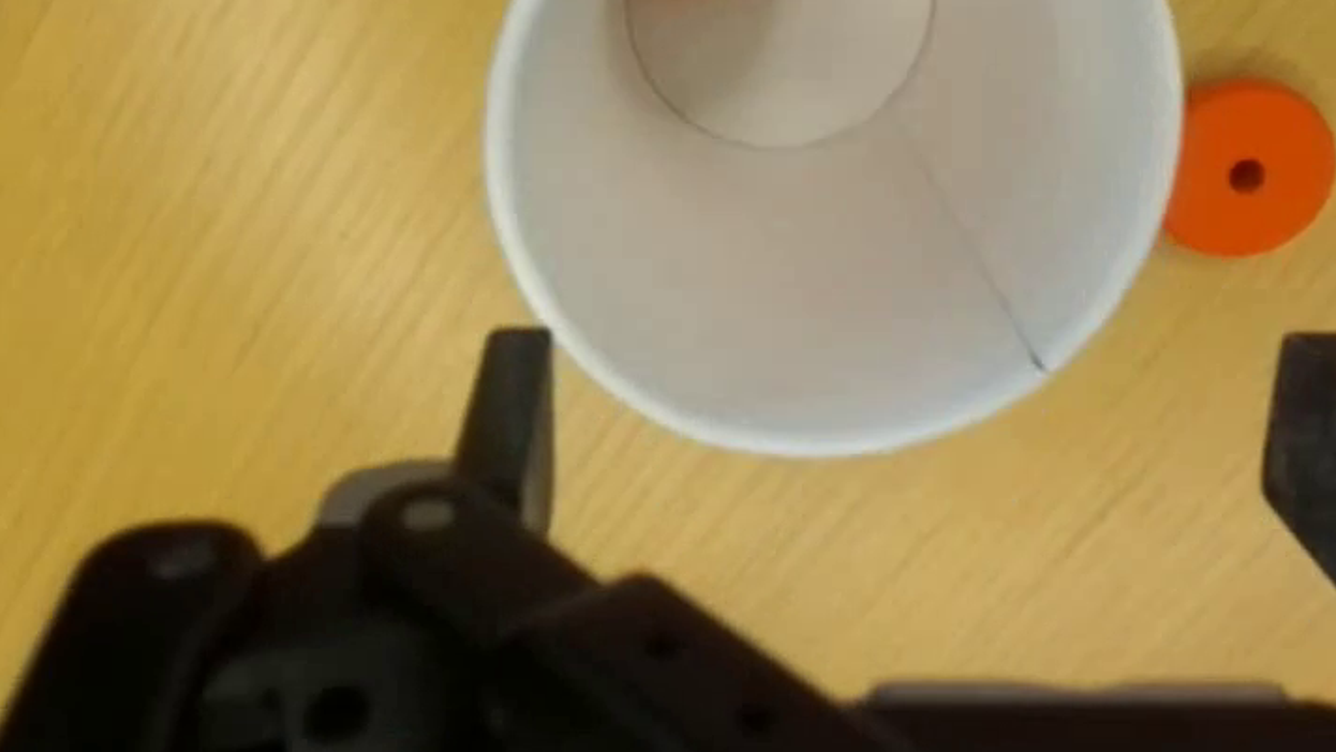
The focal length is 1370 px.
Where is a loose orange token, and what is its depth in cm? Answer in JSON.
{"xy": [1278, 154], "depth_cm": 27.1}
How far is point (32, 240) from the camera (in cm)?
29.7
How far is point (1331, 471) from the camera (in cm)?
14.6
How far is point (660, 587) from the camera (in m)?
0.099
